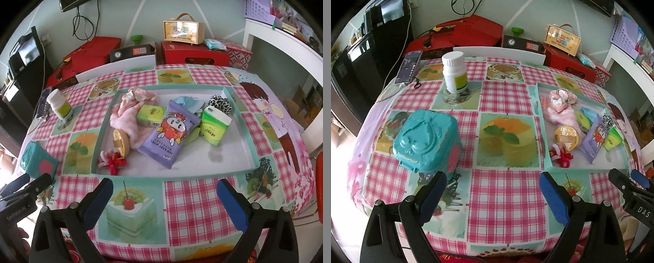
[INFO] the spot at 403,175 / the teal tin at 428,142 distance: 12.7 cm
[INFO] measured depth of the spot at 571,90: 34.3 cm
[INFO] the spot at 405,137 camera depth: 12.6 cm
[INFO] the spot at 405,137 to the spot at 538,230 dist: 23.0 cm
